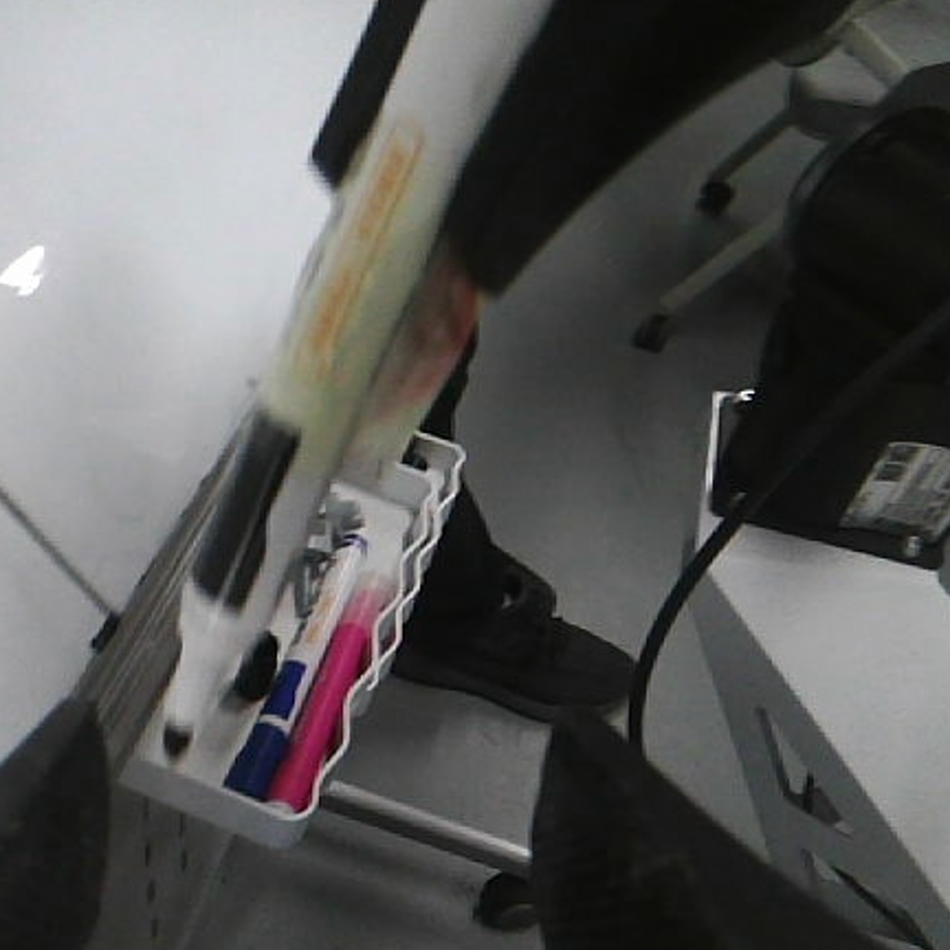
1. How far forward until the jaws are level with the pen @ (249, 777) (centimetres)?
25.8 cm from the fingertips.
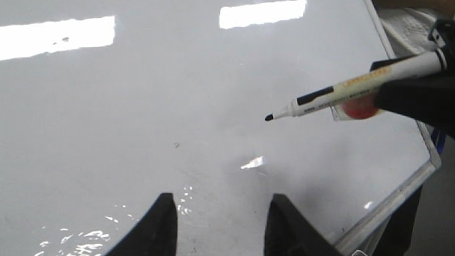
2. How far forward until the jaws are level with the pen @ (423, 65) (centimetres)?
15.3 cm from the fingertips.
